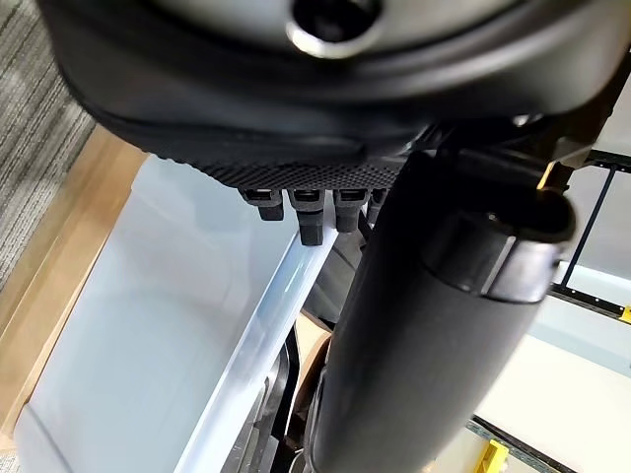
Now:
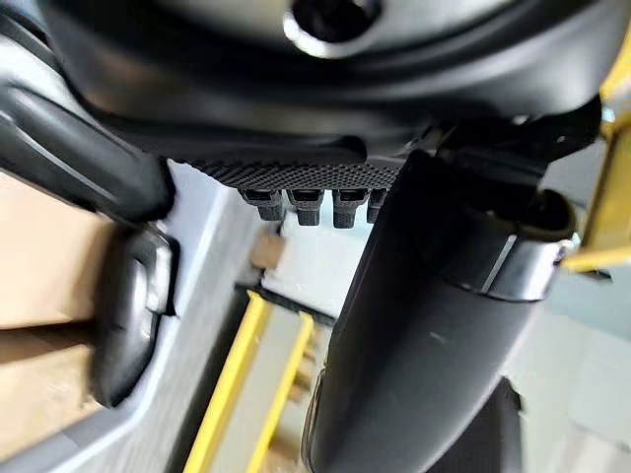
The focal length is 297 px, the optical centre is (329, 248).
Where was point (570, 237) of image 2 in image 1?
on the gripper
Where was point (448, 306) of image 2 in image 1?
on the gripper
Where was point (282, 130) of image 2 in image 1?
on the gripper
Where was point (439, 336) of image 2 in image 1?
on the gripper
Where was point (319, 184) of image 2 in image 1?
on the gripper
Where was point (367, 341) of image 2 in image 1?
on the gripper
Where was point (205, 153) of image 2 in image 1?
on the gripper
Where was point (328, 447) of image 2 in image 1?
on the gripper
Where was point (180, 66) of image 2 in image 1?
on the gripper
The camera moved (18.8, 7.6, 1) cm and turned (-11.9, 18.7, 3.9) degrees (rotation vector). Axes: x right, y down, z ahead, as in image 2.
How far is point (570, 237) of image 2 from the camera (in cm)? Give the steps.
Same point in image 1: it moves with the camera, so can't triangulate
Depth by eye ≈ 4.9 cm
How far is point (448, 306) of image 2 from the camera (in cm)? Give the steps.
Same point in image 1: it moves with the camera, so can't triangulate
Depth by eye ≈ 5.8 cm
